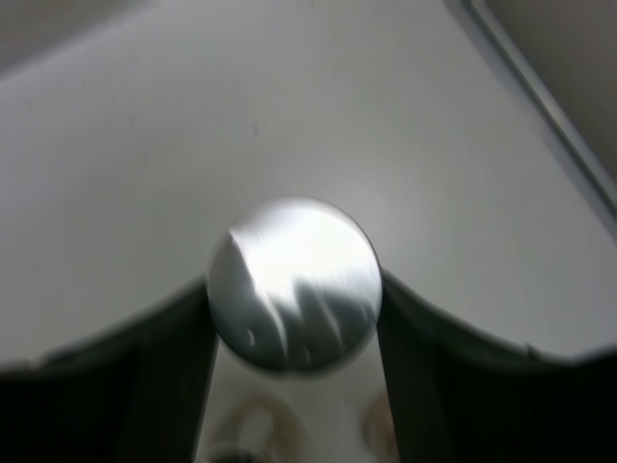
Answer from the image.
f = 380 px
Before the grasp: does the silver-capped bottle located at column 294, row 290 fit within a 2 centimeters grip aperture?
no

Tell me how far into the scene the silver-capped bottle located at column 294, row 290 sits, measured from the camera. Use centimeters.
About 11.6 centimeters.

